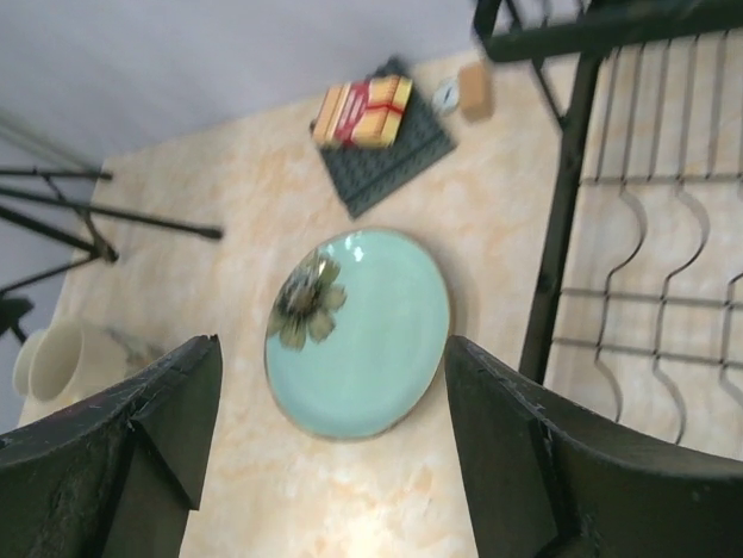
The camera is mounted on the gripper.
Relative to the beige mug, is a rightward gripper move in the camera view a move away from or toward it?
away from

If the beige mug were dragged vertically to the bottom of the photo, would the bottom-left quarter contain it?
yes

